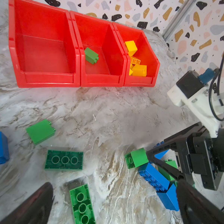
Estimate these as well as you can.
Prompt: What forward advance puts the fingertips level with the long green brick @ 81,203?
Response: The long green brick @ 81,203 is 6.8 centimetres ahead.

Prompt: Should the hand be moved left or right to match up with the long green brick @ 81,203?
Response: Hmm, left.

